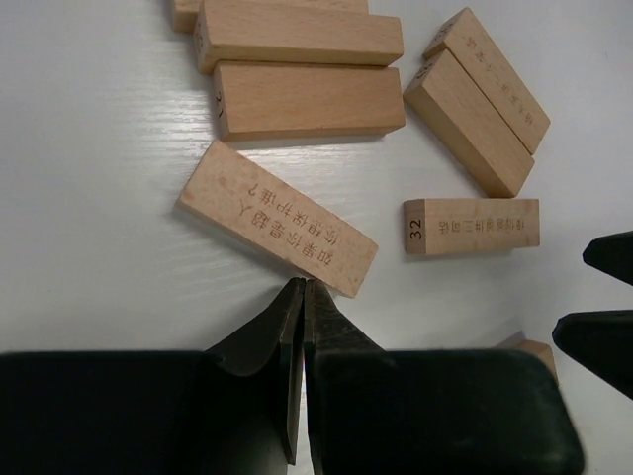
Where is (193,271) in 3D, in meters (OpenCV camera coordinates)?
(-0.045, 0.010, 0.139)

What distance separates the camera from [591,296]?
238 millimetres

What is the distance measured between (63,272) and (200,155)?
0.193 ft

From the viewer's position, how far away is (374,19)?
0.144 metres

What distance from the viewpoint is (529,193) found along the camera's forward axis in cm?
21.4

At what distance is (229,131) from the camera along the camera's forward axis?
0.130 metres

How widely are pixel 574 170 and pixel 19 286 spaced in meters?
0.276

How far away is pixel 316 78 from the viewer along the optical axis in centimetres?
14.4

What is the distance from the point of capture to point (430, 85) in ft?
0.550

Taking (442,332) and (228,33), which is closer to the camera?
(228,33)

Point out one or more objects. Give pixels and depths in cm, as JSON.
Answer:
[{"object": "white bench", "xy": [89, 247], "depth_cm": 12.5}, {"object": "tilted engraved block", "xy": [277, 218], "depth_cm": 13.8}]

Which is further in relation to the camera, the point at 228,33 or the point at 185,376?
the point at 228,33

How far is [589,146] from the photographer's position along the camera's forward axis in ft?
0.777

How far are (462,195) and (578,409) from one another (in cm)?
15.4

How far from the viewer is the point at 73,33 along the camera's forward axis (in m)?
0.123

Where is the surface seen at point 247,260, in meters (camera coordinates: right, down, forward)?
(-0.027, 0.007, 0.147)

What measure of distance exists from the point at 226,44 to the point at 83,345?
0.107m
